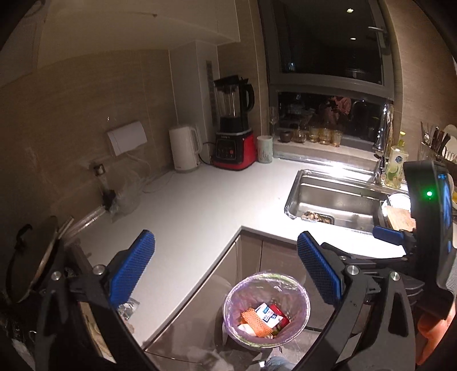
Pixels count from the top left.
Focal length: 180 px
Checking: how far is the red-based blender near [233, 125] from the round trash bin near [267, 310] in millimetres?
Approximately 846mm.

What would you say the width of the white kettle near [184, 150] is in millimetres?
Approximately 174mm.

How far from the camera would you say the pale cup near [265, 148] is in millimetres?
Approximately 903mm.

